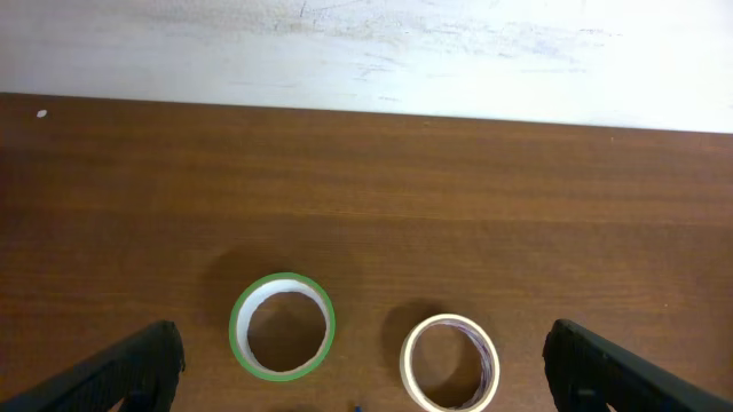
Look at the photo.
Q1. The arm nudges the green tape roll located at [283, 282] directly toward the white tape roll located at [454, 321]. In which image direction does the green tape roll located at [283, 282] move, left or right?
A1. Right

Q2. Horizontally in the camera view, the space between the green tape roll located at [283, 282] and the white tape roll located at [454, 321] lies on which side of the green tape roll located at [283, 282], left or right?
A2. Right

